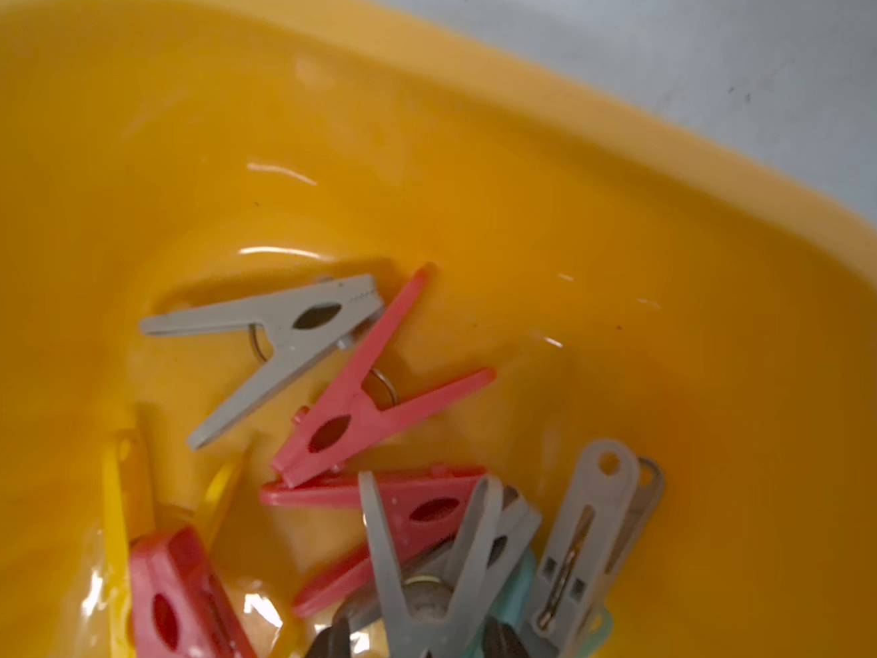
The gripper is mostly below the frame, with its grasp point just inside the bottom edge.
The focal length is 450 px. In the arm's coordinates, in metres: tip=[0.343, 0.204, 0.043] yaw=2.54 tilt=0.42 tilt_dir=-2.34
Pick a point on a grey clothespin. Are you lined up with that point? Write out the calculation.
Grey clothespin: pixel (440, 582)
Spot straight below the gripper: (422, 650)
Error right in the picture ≈ 0.004 m
Error up in the picture ≈ 0.011 m
Picture right, in the arm's axes = (cos(yaw), sin(yaw)) = (cos(2.54), sin(2.54)) = (-0.824, 0.566)
Picture up, in the arm's axes = (-sin(yaw), cos(yaw)) = (-0.566, -0.824)
Move = error right × picture right + error up × picture up = 0.004 × (-0.824, 0.566) + 0.011 × (-0.566, -0.824) = (-0.010, -0.007) m
Target = tip + move = (0.343, 0.204) + (-0.010, -0.007) = (0.333, 0.197) m
Length of the move = √((-0.010)² + (-0.007)²) = 0.012 m
Lined up (within 0.02 m)? 0.012 < 0.02, so yes
